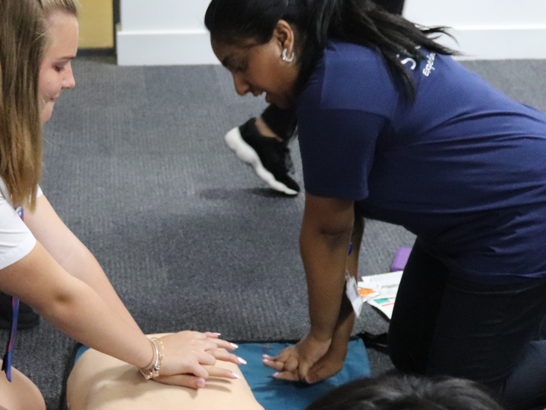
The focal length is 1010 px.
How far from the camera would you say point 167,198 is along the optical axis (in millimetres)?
2816

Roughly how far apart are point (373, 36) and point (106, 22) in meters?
2.58

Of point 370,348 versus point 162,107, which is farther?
point 162,107

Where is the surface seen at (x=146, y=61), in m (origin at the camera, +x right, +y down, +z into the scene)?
(-0.49, -0.56, 3.94)

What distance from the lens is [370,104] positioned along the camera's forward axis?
1.61m

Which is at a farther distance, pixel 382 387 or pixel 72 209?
pixel 72 209

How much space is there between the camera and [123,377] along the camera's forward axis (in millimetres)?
1698

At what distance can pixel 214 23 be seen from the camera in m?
1.62

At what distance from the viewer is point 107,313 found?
1.56 m

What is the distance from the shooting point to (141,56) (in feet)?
12.9

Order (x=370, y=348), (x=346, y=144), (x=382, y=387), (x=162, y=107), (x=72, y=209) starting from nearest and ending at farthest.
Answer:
(x=382, y=387) → (x=346, y=144) → (x=370, y=348) → (x=72, y=209) → (x=162, y=107)

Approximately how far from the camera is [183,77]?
3821mm

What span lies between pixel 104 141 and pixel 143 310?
1.10 metres

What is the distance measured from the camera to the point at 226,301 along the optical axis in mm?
2292

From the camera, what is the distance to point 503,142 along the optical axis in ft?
5.66

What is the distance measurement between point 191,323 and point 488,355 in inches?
26.0

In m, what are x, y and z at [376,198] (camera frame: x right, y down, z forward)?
(0.17, -0.01, 1.75)

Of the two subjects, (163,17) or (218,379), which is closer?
(218,379)

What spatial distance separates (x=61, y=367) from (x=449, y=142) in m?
0.90

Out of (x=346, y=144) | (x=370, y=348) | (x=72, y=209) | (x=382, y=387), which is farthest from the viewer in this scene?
(x=72, y=209)

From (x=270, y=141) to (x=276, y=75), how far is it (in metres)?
1.19

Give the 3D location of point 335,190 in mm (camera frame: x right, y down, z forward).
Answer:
(101, -23, 1676)

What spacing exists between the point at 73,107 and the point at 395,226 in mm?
1306
